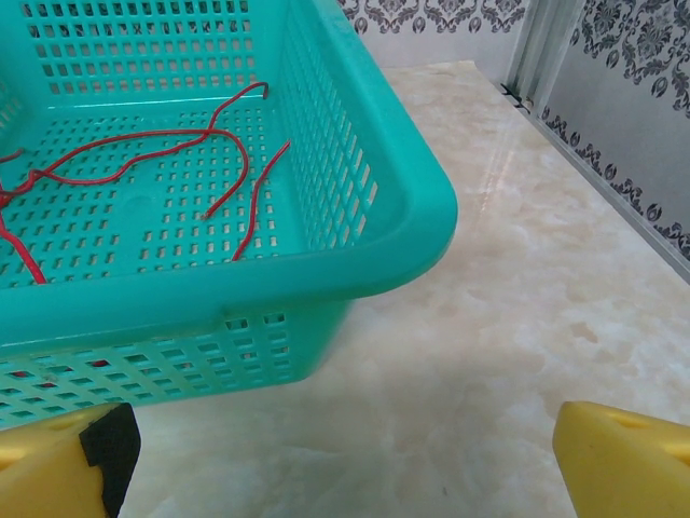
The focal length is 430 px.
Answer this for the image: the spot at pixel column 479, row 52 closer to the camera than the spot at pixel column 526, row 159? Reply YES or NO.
NO.
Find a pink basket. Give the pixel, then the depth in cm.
I don't see any pink basket in this image.
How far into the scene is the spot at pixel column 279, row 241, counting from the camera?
24.5 cm.
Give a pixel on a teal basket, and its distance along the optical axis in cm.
column 356, row 232, 15.8 cm
